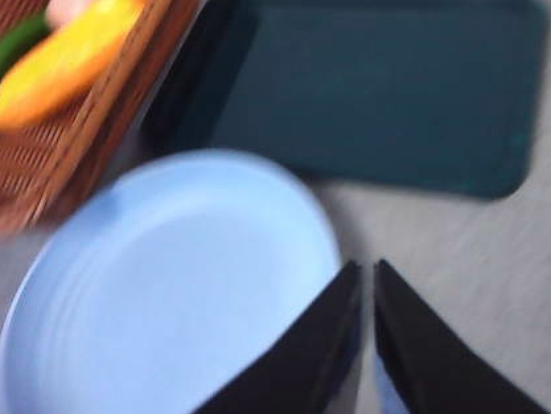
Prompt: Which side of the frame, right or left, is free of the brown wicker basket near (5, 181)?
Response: Right

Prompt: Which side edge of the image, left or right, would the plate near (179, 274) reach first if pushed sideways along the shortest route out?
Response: Left

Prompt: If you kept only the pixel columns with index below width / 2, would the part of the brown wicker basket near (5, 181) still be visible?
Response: Yes

